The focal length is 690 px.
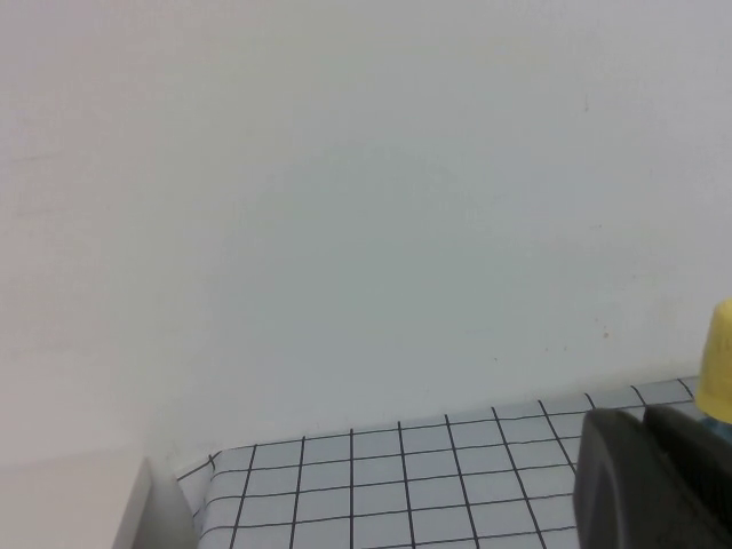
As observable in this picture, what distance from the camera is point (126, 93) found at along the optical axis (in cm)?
54.9

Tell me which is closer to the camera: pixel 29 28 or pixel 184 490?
pixel 29 28

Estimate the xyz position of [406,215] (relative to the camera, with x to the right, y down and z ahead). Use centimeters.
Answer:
(3.4, -5.8, 61.2)

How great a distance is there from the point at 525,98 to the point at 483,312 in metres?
0.198

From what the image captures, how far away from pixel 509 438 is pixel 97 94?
0.462 metres

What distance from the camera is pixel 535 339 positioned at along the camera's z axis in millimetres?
675

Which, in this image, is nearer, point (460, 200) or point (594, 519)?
point (594, 519)

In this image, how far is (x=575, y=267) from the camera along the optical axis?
0.648 m

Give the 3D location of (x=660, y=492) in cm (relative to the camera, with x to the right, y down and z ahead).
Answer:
(3.6, 2.6, 8.6)

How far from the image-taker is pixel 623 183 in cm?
62.0

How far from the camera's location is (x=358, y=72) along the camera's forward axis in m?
0.560

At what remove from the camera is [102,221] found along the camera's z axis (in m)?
0.586

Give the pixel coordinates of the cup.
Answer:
(721, 365)

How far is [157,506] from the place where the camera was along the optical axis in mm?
704

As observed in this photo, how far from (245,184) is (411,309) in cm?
19.0

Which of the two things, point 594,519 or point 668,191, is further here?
point 668,191

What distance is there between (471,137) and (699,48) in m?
0.200

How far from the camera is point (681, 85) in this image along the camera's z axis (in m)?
0.591
